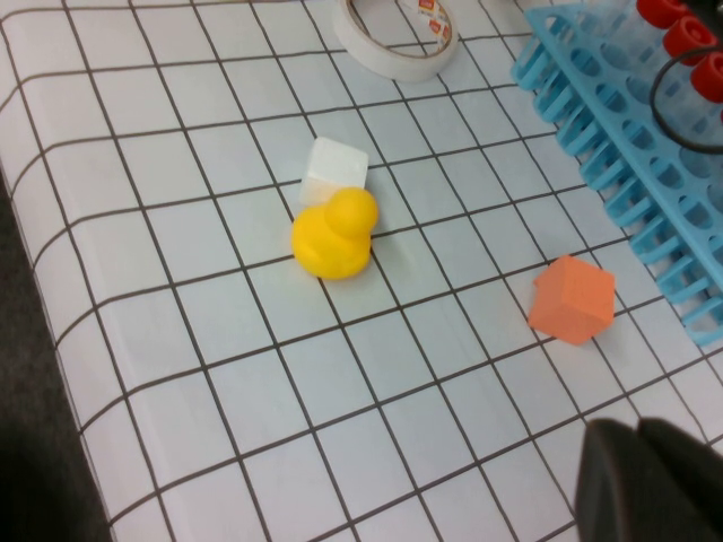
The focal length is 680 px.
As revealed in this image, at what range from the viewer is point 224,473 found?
327mm

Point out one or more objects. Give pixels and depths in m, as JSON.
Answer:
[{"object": "white cube", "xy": [336, 166], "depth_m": 0.402}, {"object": "yellow duck", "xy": [336, 236], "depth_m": 0.381}]

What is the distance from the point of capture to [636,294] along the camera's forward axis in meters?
0.476

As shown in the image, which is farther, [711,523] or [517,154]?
[517,154]

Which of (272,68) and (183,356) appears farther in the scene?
(272,68)

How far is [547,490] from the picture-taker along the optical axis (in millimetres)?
382

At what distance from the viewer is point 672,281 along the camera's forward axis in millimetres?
486

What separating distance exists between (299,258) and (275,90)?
4.97 inches

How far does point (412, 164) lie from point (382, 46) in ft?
0.282

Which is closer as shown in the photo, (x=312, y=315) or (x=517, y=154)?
(x=312, y=315)

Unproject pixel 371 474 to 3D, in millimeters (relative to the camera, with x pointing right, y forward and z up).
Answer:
(10, 351, -101)

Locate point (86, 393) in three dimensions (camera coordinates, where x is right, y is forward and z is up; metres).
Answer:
(-0.129, 0.335, -0.056)

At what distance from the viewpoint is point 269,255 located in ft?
1.273

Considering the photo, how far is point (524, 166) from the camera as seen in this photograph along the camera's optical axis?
490mm

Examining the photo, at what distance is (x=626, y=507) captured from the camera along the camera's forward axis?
0.085 m

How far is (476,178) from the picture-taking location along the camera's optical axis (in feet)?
1.538

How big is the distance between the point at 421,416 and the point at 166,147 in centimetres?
21.2
